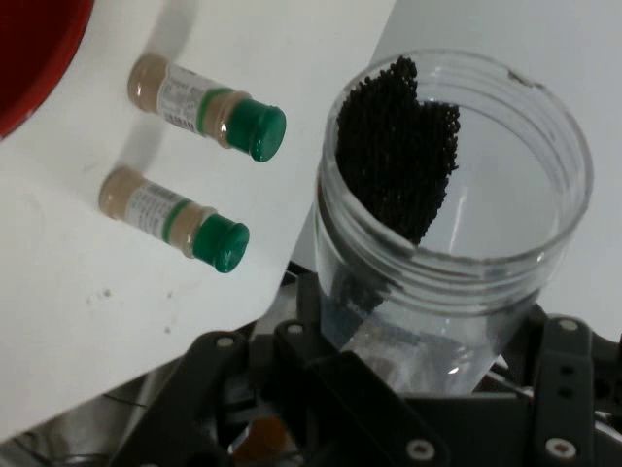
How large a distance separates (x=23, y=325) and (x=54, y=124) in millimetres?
140

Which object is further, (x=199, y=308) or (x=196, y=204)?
(x=199, y=308)

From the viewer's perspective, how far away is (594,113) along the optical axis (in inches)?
29.94

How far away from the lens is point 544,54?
2.500 ft

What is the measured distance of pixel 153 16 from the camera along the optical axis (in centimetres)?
37.7

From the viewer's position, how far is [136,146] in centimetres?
41.7

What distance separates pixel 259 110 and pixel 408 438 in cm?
28.8

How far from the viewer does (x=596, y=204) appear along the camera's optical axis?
80.5cm

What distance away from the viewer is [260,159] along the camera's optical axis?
1.205 ft

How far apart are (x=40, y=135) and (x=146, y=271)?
7.36 inches

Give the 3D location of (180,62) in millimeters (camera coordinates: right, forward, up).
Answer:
(-93, 421, 121)

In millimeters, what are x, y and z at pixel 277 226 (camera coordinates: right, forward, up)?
(-42, 728, 8)

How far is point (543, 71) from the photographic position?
76.7 cm

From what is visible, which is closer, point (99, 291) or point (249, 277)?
point (99, 291)

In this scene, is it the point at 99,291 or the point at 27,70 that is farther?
the point at 99,291

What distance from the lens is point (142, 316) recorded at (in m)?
0.53

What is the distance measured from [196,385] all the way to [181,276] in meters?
0.45
